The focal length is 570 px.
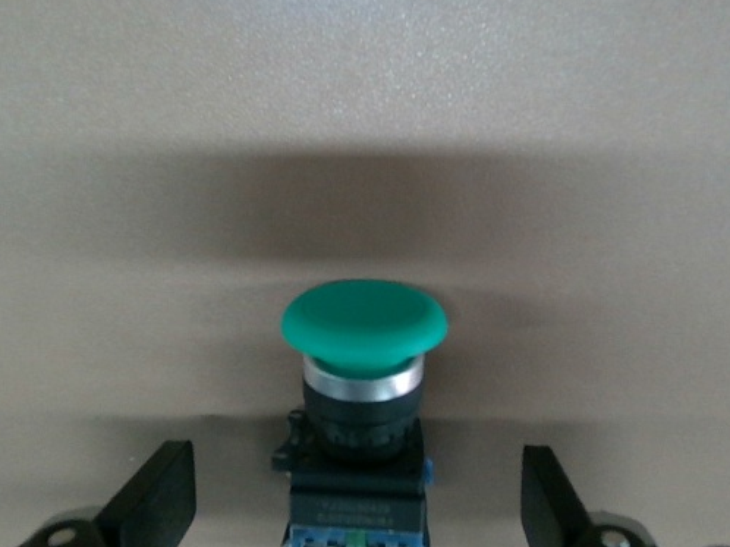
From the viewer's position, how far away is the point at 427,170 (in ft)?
0.473

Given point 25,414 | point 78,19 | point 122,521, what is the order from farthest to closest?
point 25,414 → point 78,19 → point 122,521

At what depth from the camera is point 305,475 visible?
136 millimetres

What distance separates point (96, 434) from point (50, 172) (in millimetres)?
75

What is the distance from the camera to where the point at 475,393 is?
159 mm

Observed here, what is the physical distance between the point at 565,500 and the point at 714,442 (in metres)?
0.071

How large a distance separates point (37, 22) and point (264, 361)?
0.335ft

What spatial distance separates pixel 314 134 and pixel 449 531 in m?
0.122

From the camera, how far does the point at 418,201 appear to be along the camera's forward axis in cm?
14.6

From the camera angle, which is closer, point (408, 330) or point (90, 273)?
point (408, 330)

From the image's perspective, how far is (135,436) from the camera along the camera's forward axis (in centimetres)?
16.8

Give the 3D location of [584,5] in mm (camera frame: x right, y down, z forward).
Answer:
(53, -65, 132)

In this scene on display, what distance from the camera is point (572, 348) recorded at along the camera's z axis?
15.4 cm

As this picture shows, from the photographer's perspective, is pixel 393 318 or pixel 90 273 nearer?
pixel 393 318

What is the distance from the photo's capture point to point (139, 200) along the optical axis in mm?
150

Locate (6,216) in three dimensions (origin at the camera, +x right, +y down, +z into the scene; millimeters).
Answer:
(-94, -15, 153)

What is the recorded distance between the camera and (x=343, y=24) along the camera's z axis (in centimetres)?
13.6

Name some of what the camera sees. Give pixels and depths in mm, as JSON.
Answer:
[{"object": "button", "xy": [362, 406], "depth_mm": 128}]
